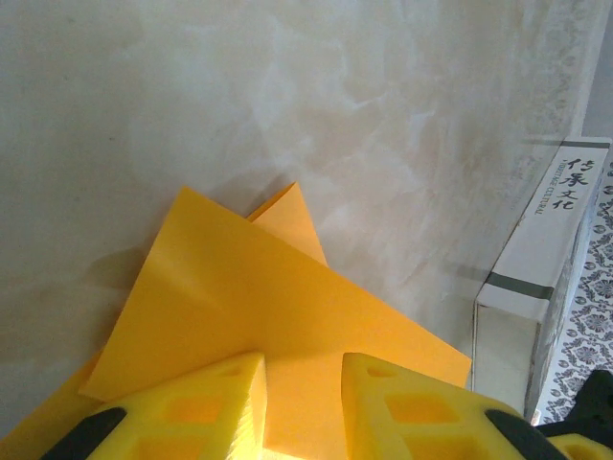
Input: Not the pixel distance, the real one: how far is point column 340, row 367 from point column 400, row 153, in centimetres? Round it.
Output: 7 cm.
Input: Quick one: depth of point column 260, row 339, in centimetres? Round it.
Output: 9 cm.
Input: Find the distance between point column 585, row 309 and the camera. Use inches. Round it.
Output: 23 in.
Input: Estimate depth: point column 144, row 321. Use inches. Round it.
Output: 3 in.
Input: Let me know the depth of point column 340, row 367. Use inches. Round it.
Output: 4 in.
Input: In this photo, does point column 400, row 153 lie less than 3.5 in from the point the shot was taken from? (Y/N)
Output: N.
